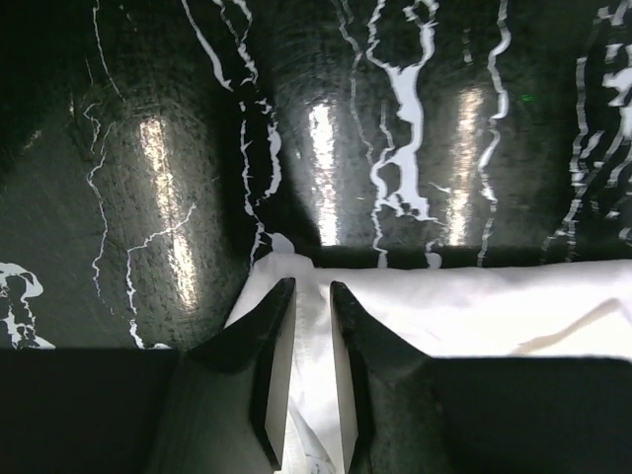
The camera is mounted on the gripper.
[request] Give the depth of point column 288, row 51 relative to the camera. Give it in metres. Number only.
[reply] 0.128
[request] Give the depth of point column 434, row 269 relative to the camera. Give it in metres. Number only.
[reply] 0.180
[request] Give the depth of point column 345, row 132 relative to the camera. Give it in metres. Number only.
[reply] 0.143
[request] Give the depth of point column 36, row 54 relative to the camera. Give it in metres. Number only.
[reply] 0.115
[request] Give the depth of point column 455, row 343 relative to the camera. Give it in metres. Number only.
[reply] 0.180
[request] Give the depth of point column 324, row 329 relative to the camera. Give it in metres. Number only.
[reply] 0.166
